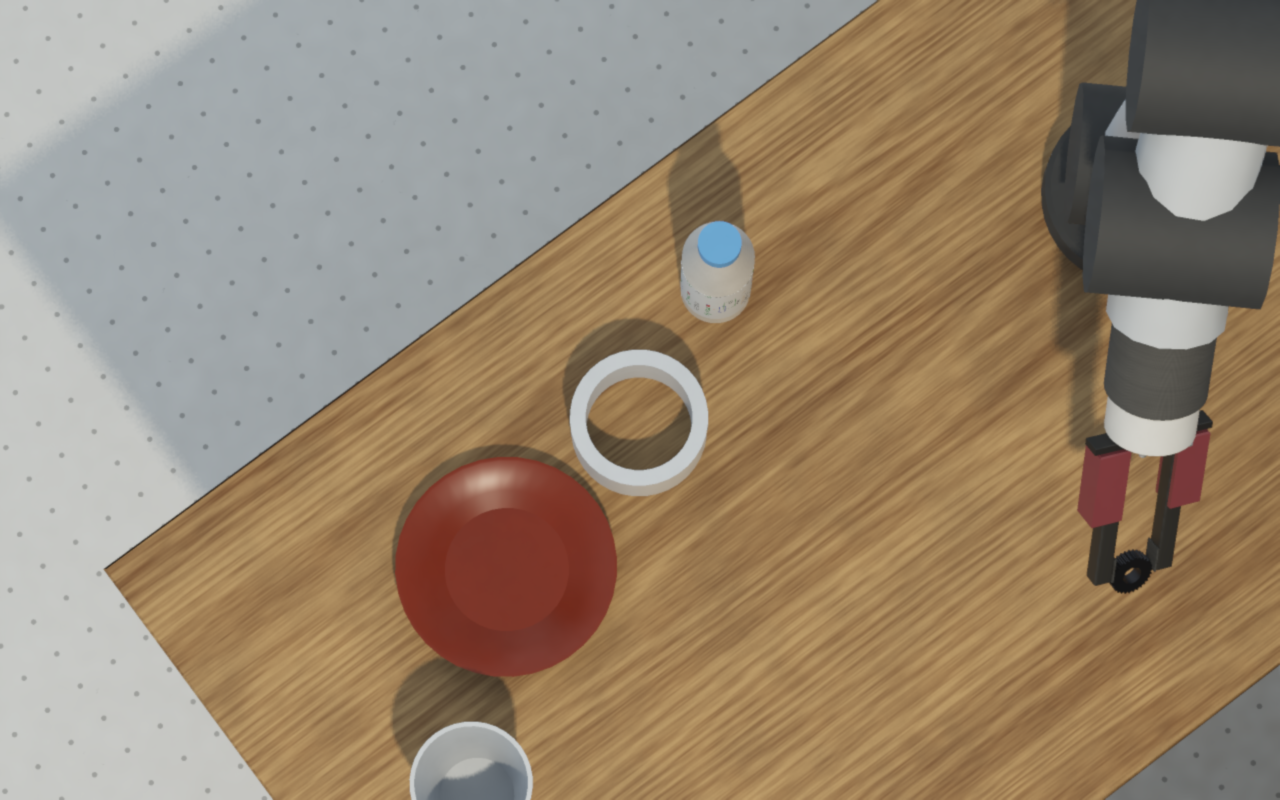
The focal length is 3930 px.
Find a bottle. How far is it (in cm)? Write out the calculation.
Position in the image: (717, 272)
Opposite edges: (681, 269), (752, 274)
Apparent span = √((752 - 681)² + (274 - 269)²) = 71 px
True span ≈ 4.9 cm
Depth = focal length × true span / apparent span = 3930 × 4.9 / 71 = 271.2 cm
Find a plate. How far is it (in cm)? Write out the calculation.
Position in the image: (506, 566)
Opposite edges: (395, 567), (616, 567)
Apparent span = 616 - 395 = 221 px
True span ≈ 15.7 cm
Depth = focal length × true span / apparent span = 3930 × 15.7 / 221 = 279.2 cm
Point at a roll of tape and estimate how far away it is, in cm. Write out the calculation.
Position in the image: (639, 369)
Opposite edges: (639, 350), (639, 495)
Apparent span = 495 - 350 = 145 px
True span ≈ 10.3 cm
Depth = focal length × true span / apparent span = 3930 × 10.3 / 145 = 279.2 cm
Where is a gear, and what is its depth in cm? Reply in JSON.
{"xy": [1136, 576], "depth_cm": 262.5}
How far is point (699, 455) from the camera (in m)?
2.802
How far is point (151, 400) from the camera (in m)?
3.641
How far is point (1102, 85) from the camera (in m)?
2.732
